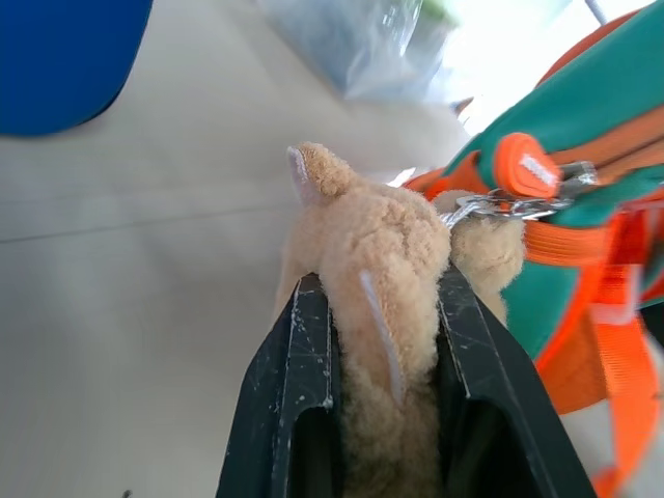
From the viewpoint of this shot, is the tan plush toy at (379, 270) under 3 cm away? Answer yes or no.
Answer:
no
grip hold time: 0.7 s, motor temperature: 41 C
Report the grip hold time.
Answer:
The grip hold time is 0.7 s.
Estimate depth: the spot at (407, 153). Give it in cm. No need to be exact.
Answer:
48 cm
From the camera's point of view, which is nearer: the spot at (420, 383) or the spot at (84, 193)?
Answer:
the spot at (420, 383)
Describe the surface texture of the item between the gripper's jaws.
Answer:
soft and fuzzy
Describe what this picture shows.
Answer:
A black gripper holds a tan plush toy attached by a metal clasp to a green and orange bag, with a clear plastic bag and a blue object nearby on a pale surface.
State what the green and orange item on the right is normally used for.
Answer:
carrying belongings
